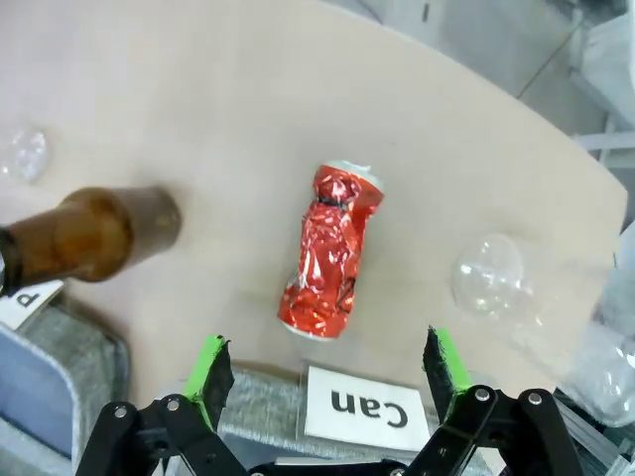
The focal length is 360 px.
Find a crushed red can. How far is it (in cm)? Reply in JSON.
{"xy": [329, 252], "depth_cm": 25.3}
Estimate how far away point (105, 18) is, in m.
0.24
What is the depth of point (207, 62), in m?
0.26
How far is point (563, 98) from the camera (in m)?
1.13
